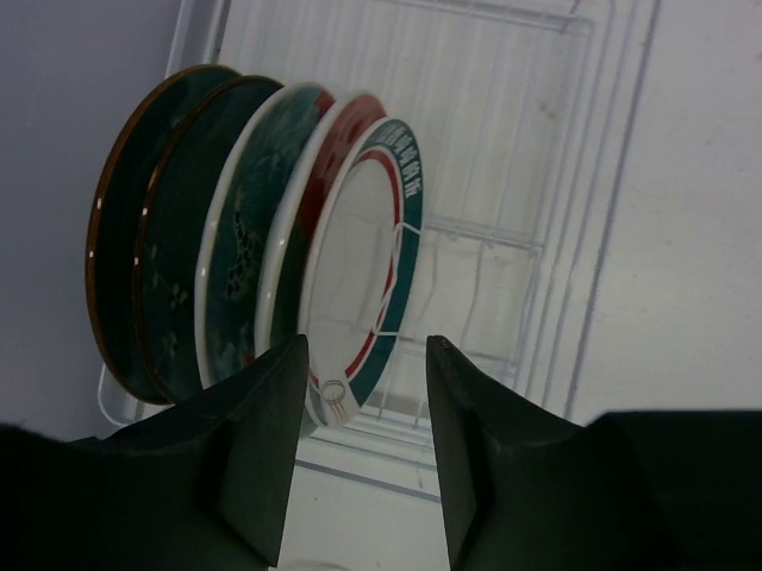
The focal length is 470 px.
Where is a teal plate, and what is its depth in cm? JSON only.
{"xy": [183, 183], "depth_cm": 21.1}
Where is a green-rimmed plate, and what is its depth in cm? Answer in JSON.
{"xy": [363, 250], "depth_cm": 32.1}
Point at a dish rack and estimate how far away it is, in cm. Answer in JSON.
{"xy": [514, 92], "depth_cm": 40.3}
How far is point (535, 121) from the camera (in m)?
0.401
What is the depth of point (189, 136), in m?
0.213
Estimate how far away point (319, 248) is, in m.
0.210
